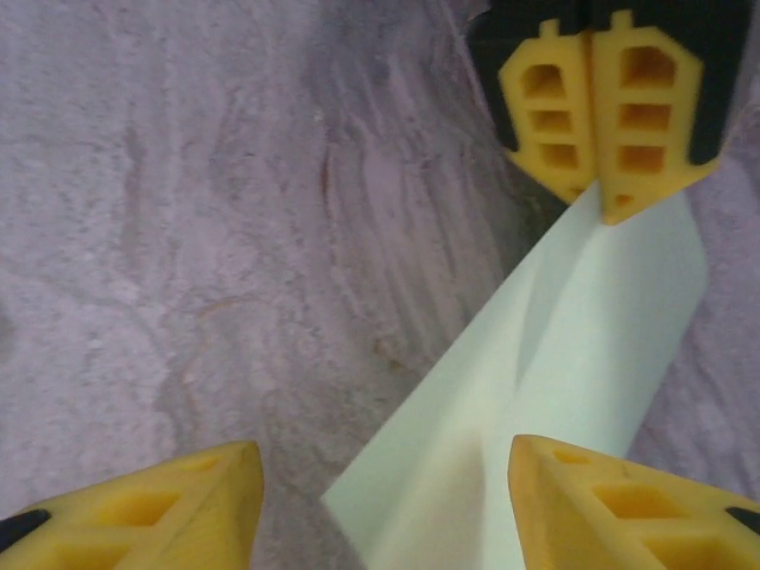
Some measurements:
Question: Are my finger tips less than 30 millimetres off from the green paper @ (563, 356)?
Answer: Nope

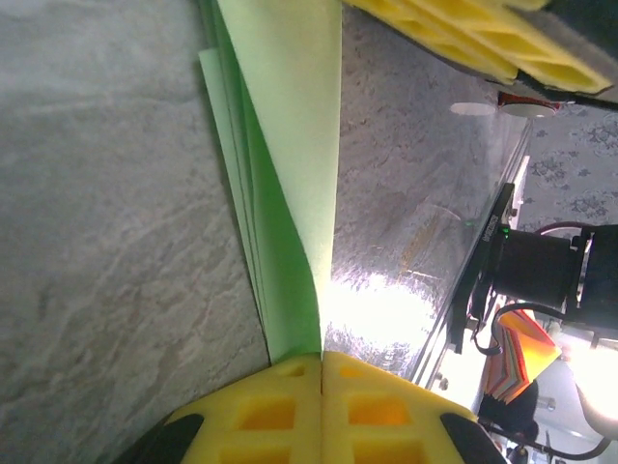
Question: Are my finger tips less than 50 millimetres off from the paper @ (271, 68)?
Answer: Nope

